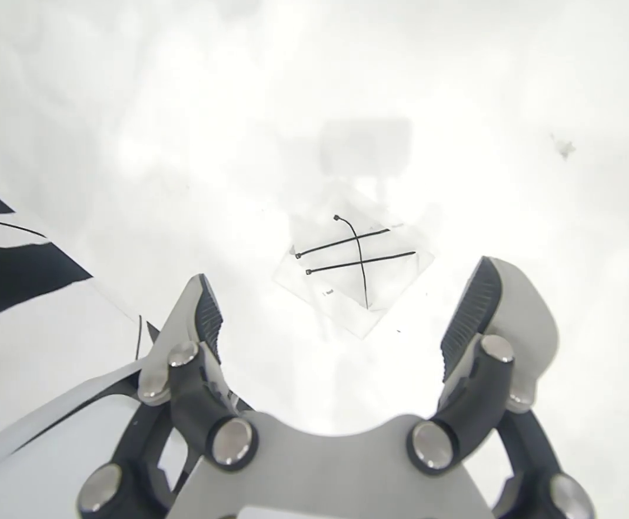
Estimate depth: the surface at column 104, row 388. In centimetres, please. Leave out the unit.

40.6

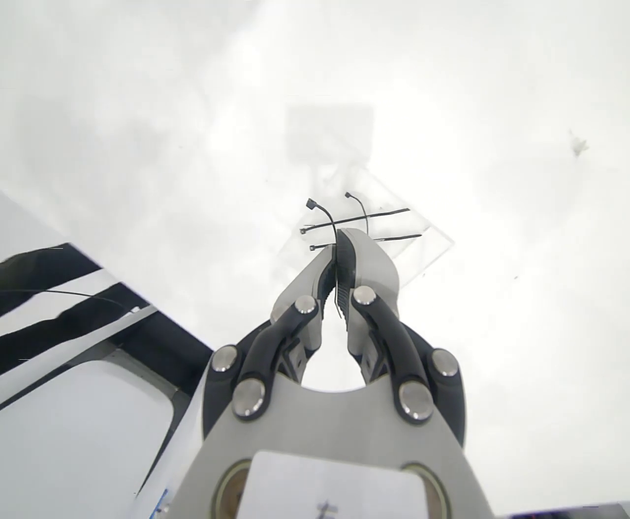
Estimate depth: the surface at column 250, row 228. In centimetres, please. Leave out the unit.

21.3

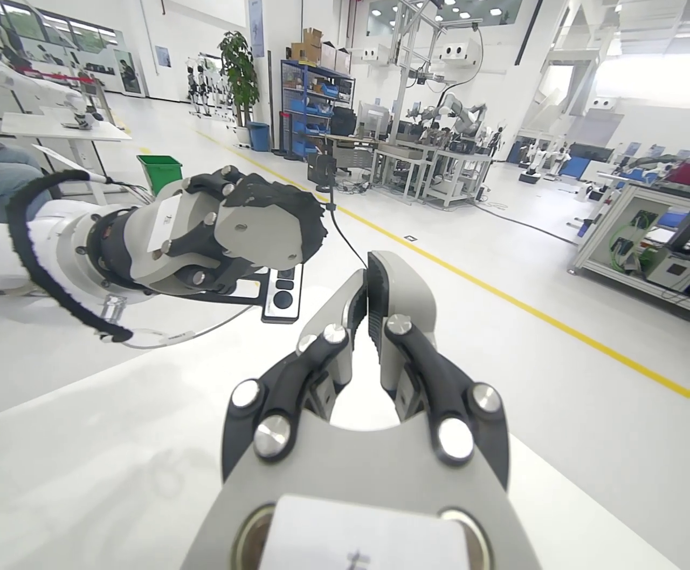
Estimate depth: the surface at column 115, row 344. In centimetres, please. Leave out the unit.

108.4

